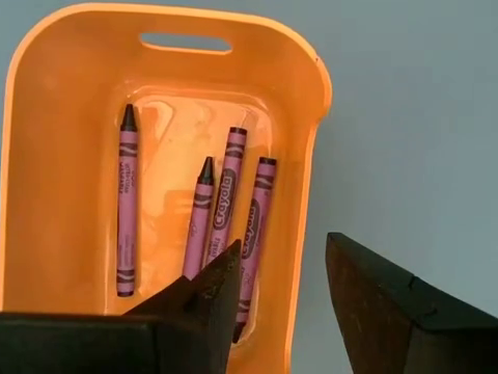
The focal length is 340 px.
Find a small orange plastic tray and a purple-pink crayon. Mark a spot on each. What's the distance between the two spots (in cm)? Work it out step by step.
Small orange plastic tray: pixel (86, 68), depth ≈ 12.8 cm
Purple-pink crayon: pixel (128, 214), depth ≈ 16.0 cm
Difference in the image plane ≈ 5.9 cm
Depth difference = 16.0 - 12.8 = 3.2 cm
Straight-line distance = √(difference in the image plane² + depth difference²) = √(5.9² + 3.2²) = 6.7 cm
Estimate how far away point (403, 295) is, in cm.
6.5
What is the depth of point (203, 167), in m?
0.158
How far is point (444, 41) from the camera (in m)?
0.161
